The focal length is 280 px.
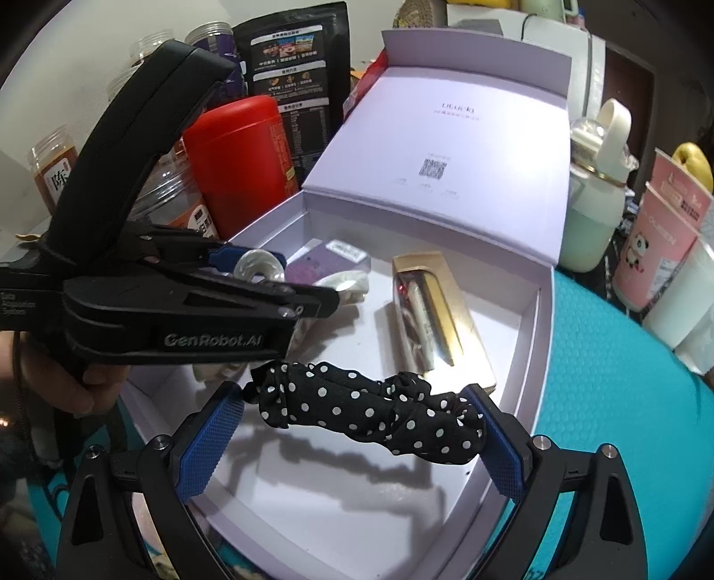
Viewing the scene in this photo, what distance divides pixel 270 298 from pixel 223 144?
0.177 metres

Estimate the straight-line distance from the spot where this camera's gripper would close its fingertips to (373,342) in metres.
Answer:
0.062

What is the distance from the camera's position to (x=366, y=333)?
0.193 metres

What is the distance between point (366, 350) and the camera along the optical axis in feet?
0.607

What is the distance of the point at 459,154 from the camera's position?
18.9 centimetres

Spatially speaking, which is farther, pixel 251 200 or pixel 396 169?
pixel 251 200

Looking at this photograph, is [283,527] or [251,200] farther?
[251,200]

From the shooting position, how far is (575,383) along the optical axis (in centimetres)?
14.6

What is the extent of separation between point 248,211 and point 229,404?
20.1cm

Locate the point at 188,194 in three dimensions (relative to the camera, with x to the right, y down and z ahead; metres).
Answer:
(-0.146, -0.099, 0.200)

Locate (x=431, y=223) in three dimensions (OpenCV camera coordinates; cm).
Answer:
(5.8, -5.9, 18.8)

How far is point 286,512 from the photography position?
117 mm

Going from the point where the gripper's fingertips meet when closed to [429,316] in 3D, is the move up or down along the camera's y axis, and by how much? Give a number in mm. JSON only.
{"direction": "up", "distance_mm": 30}

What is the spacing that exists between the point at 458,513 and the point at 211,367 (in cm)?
15.8

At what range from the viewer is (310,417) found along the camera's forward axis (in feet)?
0.328

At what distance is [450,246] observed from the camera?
192mm

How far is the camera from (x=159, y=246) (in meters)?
0.119

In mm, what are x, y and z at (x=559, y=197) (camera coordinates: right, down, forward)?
(158, -81, 153)

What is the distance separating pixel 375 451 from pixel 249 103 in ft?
0.930

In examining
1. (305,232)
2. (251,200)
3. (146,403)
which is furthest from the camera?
(305,232)

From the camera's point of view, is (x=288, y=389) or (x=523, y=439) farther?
(x=288, y=389)

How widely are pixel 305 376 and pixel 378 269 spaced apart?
149 mm

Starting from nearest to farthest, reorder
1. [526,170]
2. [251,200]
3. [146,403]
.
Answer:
[146,403] → [526,170] → [251,200]

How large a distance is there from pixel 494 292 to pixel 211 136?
27.0cm

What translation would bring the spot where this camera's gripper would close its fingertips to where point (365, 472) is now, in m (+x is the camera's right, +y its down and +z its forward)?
(0.006, 0.057, 0.003)

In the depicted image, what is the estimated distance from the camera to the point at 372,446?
0.467 feet

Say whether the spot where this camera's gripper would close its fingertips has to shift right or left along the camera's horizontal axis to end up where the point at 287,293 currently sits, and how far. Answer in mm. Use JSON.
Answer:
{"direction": "left", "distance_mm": 29}
